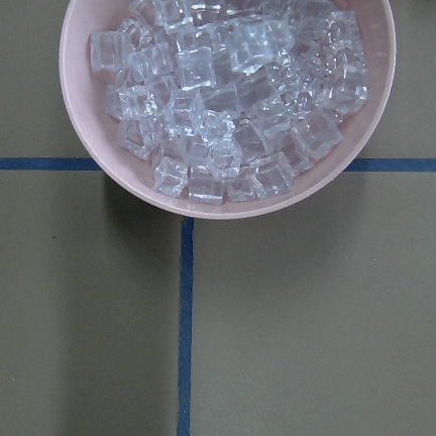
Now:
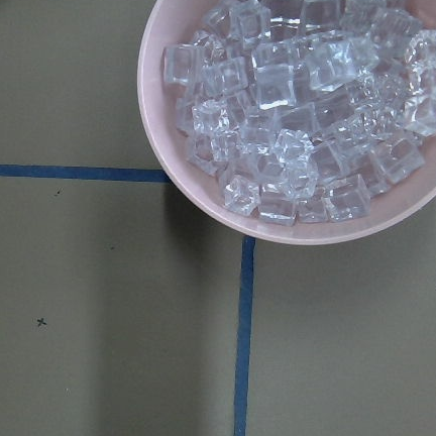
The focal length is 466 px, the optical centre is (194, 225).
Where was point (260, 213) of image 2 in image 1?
[190, 193]
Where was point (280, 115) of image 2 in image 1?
[204, 97]
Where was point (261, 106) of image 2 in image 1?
[184, 88]
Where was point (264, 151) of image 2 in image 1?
[190, 133]
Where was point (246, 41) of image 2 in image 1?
[169, 27]
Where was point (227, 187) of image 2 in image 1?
[157, 169]
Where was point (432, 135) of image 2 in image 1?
[350, 113]
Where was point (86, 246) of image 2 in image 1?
[28, 236]
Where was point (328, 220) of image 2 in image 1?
[256, 198]
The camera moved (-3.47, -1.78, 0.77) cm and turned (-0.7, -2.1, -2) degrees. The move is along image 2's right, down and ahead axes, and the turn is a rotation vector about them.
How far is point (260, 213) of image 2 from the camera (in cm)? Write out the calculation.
Same point in image 1: (190, 193)
Lens distortion: small
Corrected for the turn = (190, 193) rotated by (0.7, 2.1, 2) degrees = (208, 187)
Shift in x = 208 - 260 = -52 px
Pixels from centre = 208 - 194 = 14 px
Depth = (focal length * move right - pixels from centre * move ahead) / shift = (466 * (-3.47) - 14 * 0.77) / (-52) = (-1617.02 - 10.78) / (-52) = -1627.8 / (-52) = 31.3 cm
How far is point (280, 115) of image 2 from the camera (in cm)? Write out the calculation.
Same point in image 1: (204, 97)
Lens distortion: small
Corrected for the turn = (204, 97) rotated by (0.7, 2.1, 2) degrees = (226, 91)
Shift in x = 226 - 280 = -54 px
Pixels from centre = 226 - 194 = 32 px
Depth = (focal length * move right - pixels from centre * move ahead) / shift = (466 * (-3.47) - 32 * 0.77) / (-54) = (-1617.02 - 24.64) / (-54) = -1641.66 / (-54) = 30.4 cm
